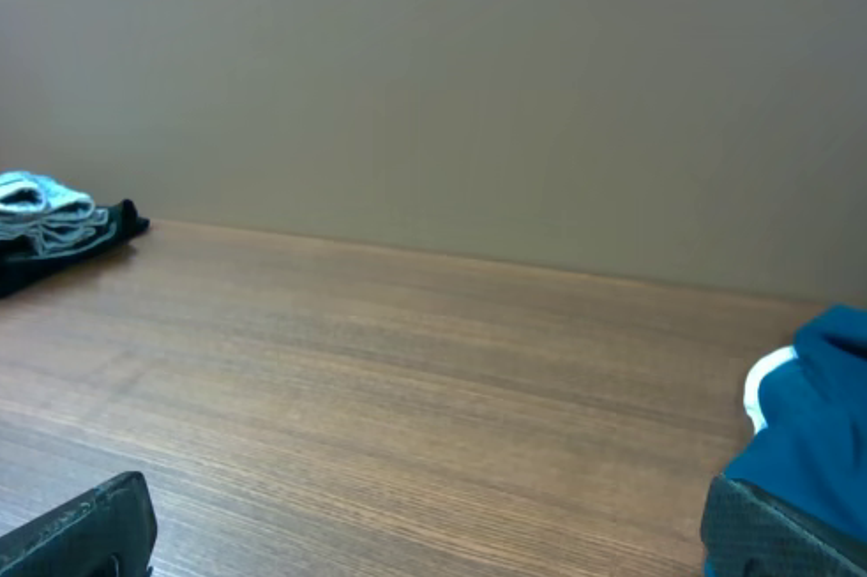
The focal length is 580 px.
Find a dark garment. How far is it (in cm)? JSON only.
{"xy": [0, 269], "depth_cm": 57.4}
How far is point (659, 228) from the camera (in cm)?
57.5
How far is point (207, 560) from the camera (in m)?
0.295
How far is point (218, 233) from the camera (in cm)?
72.1
